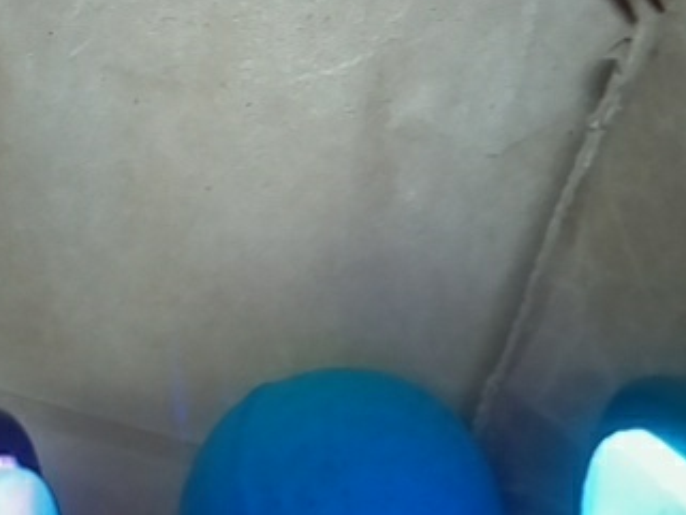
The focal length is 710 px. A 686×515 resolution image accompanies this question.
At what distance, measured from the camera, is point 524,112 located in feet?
0.34

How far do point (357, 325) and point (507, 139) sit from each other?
1.41 inches

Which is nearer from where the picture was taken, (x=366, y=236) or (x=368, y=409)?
(x=368, y=409)

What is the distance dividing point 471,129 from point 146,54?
0.05 m

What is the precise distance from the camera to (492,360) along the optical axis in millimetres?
111

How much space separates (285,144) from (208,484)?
4.9cm

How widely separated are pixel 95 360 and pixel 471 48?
75 mm

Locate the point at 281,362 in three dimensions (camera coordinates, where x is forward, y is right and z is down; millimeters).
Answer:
(110, -10, 16)

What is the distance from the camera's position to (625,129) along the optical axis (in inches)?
4.12

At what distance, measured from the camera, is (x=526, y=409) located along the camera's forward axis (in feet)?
0.36

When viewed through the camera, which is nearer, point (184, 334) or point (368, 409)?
point (368, 409)

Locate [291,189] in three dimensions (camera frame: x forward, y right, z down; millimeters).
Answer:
(106, -8, -10)

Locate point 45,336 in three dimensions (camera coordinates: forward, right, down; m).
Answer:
(0.110, -0.047, 0.013)

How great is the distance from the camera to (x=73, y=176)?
10.6 cm

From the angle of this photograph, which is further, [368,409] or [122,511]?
[122,511]

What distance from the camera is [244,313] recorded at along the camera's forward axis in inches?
4.30

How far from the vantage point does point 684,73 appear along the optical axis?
0.10 metres

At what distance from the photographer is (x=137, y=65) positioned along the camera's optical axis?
0.340 feet

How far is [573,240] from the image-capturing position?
4.21 inches

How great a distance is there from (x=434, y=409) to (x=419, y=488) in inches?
0.49
